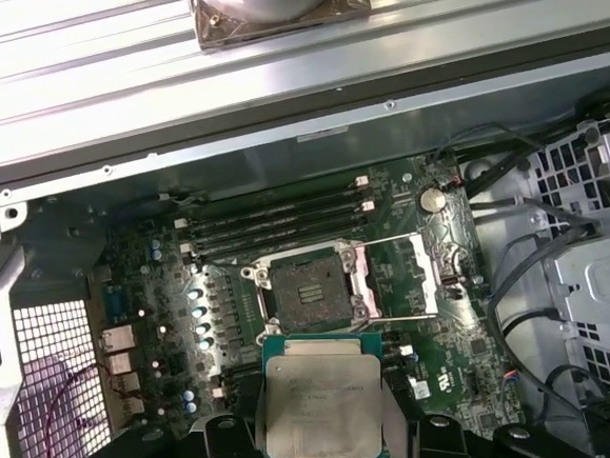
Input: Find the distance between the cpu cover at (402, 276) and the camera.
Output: About 34 centimetres.
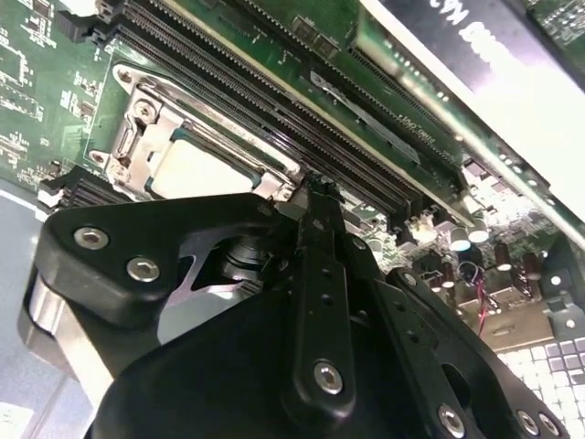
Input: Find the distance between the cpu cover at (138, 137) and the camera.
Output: About 16 centimetres.
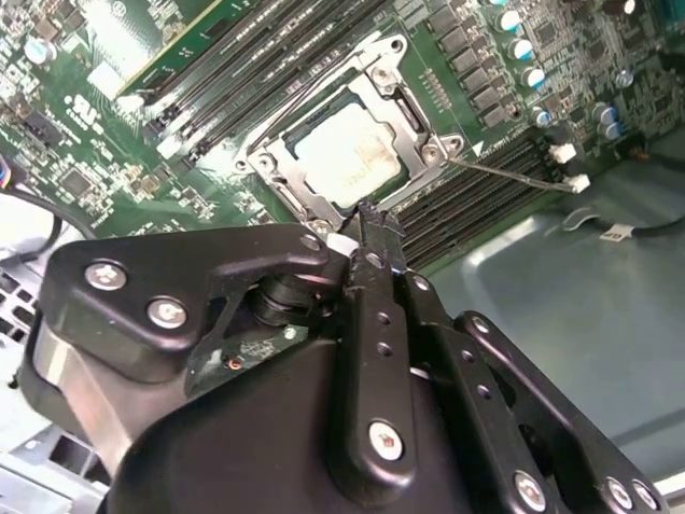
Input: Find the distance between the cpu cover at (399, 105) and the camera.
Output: About 20 centimetres.
